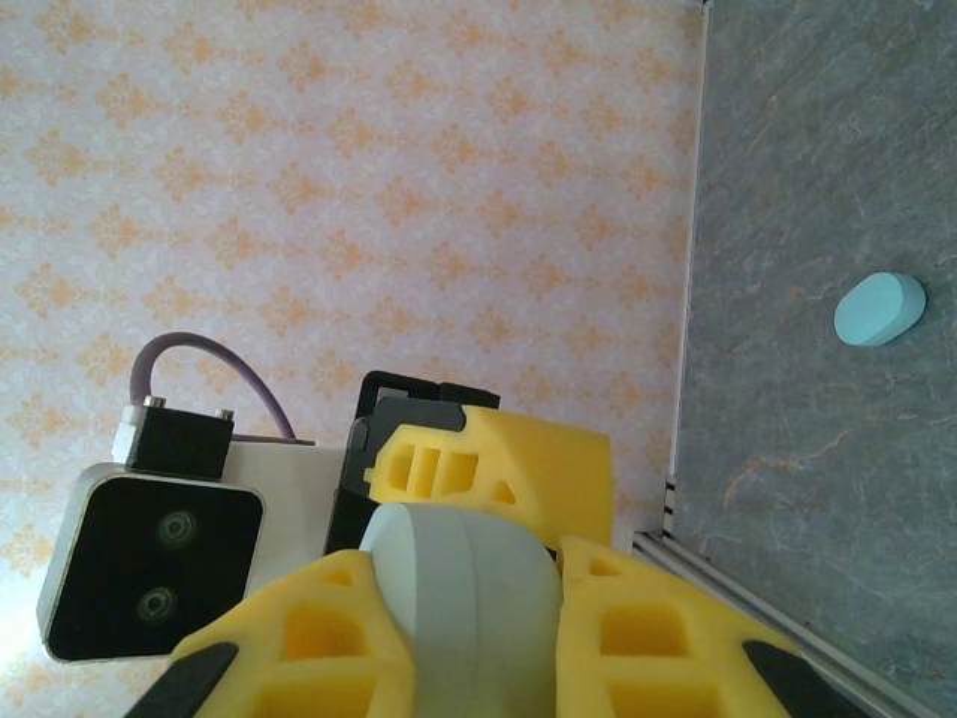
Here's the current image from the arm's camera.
**Question:** Do we move right or left to line up with the pale blue oval case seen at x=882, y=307?
**Answer:** right

**Question:** Is the gripper going to be short of the pale blue oval case even after moving 57 centimeters in the direction it points? Answer yes or no.
**Answer:** No

